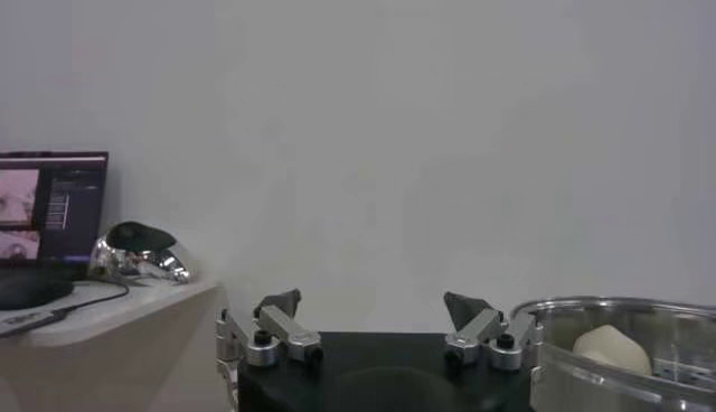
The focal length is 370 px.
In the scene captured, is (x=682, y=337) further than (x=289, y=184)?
No

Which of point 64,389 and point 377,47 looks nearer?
point 377,47

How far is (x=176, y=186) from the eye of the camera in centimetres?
77.2

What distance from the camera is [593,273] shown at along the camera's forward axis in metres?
0.66

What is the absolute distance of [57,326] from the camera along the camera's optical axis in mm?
438

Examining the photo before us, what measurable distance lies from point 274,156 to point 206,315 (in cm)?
35.6

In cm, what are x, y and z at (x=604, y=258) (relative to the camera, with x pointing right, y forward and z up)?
(44.3, 66.0, -9.1)

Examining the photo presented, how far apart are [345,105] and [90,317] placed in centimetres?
53.4

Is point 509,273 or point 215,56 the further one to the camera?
point 215,56

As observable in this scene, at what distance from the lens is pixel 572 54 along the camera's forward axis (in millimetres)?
671

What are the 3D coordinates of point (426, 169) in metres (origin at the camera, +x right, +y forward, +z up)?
(0.127, 0.701, 0.072)

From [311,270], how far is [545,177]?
1.558 feet

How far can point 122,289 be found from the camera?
62.8cm

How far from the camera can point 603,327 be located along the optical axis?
16.87 inches

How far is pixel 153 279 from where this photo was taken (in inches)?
27.06

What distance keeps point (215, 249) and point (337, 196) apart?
27.7 centimetres

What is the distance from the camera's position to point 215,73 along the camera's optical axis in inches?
30.15

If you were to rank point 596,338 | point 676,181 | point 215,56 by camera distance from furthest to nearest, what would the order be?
point 215,56 → point 676,181 → point 596,338

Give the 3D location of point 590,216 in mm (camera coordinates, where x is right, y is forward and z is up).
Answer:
(418, 664, -16)

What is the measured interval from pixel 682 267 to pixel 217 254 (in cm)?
87.3

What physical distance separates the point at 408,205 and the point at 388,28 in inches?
13.67

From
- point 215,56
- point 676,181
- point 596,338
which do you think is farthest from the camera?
point 215,56

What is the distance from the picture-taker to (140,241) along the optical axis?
27.31 inches
